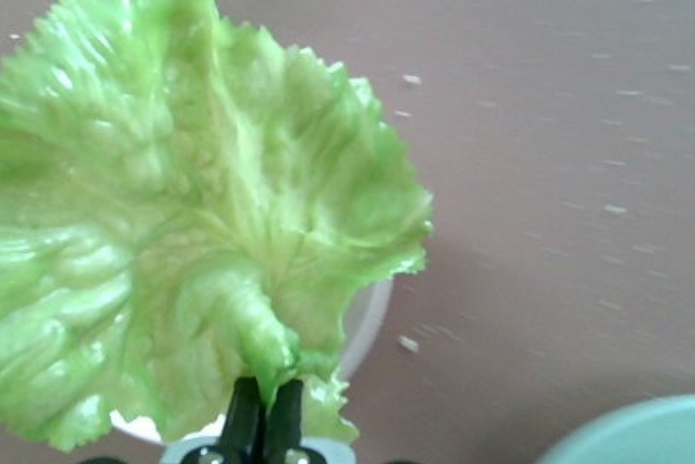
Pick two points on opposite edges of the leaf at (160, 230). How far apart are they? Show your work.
Physical size ~ 13.5 cm
Endpoints: (76, 445), (241, 25)
Apparent size = sqrt((241 - 76)**2 + (445 - 25)**2) = 451 px
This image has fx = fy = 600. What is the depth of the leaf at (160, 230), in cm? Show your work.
Depth = focal length * physical size / apparent size = 600 * 13.5 / 451 = 18.0 cm
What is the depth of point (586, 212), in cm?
28.0
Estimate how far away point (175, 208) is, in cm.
17.8
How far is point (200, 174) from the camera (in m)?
0.18
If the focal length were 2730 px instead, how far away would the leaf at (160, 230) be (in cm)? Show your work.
Depth = focal length * physical size / apparent size = 2730 * 13.5 / 451 = 81.7 cm
